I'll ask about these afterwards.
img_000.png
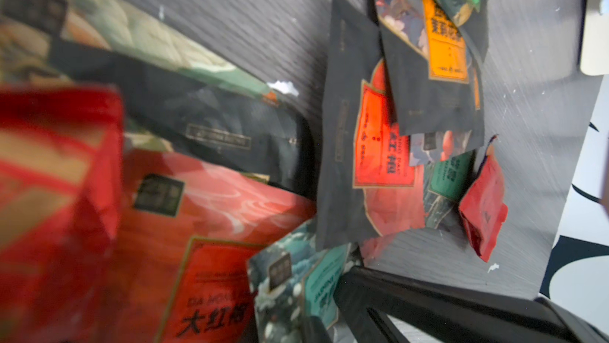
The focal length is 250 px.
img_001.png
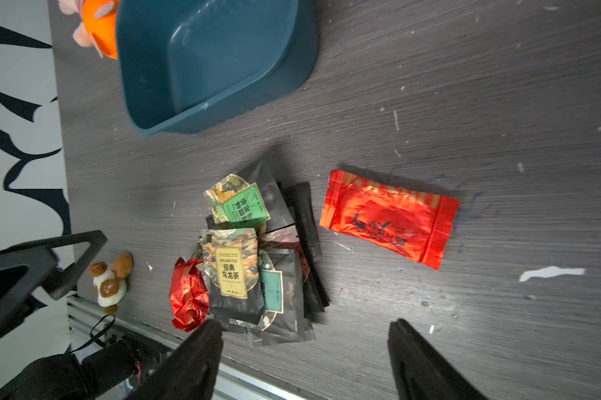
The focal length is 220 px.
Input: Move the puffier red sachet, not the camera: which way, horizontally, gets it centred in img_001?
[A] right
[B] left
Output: B
